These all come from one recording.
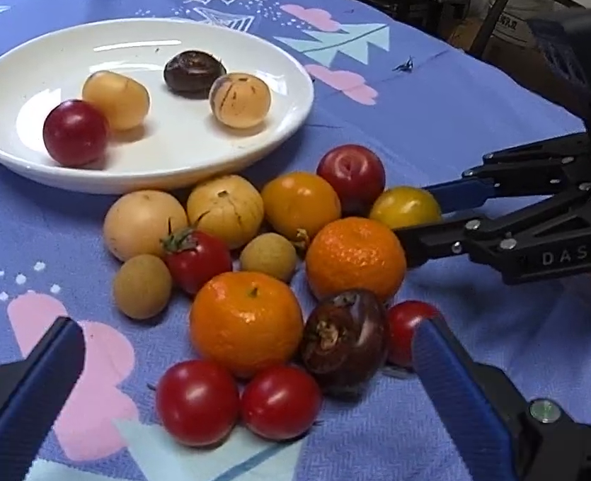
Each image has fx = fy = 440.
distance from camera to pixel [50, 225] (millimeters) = 211
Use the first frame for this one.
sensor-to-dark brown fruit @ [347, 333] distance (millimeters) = 162
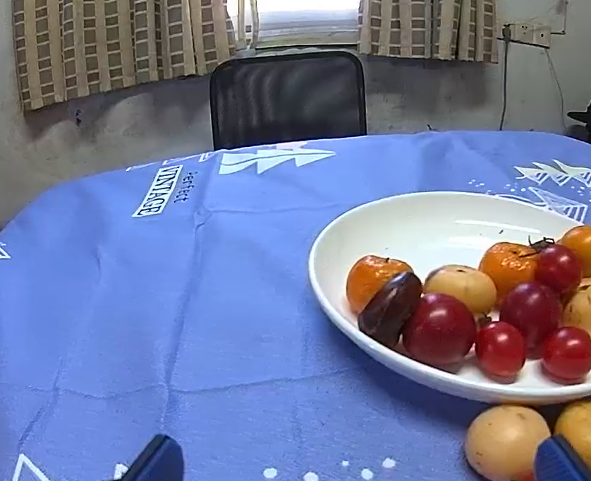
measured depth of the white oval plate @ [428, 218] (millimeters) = 374
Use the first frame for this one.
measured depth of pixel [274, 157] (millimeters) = 286
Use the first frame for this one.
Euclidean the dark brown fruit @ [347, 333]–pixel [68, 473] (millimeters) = 118
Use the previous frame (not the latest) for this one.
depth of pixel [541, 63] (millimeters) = 1243
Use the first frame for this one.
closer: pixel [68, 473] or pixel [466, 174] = pixel [68, 473]
